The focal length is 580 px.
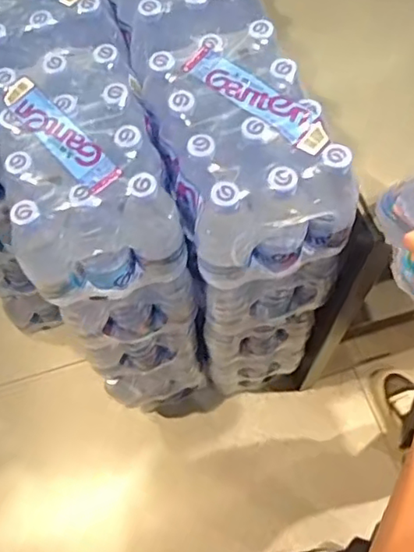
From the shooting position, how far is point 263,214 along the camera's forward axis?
62.1 centimetres

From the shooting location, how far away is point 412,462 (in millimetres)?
411

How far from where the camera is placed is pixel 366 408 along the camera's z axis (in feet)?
4.708

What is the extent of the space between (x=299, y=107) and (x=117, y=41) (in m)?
0.303

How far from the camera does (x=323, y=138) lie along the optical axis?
629 millimetres

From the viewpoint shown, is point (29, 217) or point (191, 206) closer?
point (29, 217)

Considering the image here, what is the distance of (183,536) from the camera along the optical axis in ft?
4.483

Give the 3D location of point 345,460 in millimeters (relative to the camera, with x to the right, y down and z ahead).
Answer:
(314, 420, 1396)

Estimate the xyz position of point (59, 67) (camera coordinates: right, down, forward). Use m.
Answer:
(-0.183, -0.259, 0.684)

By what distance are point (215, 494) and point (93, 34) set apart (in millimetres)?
1057

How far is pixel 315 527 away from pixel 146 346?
0.638m

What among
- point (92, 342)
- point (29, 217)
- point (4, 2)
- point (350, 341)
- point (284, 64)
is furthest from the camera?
point (350, 341)

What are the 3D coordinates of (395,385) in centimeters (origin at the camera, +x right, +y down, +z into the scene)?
(44.1, 25.3, 141.9)

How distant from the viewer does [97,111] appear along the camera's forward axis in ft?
2.145

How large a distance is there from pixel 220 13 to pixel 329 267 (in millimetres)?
380

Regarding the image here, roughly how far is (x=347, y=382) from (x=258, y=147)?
95.8 cm

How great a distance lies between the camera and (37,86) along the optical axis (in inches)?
26.50

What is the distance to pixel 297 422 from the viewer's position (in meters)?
1.424

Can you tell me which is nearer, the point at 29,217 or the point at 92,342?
the point at 29,217

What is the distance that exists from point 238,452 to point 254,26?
40.02 inches

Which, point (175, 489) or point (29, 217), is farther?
point (175, 489)

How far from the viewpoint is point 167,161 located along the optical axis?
27.68 inches

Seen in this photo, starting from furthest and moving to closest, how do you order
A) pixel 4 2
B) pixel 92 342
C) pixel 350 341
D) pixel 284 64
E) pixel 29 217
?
pixel 350 341
pixel 92 342
pixel 4 2
pixel 284 64
pixel 29 217
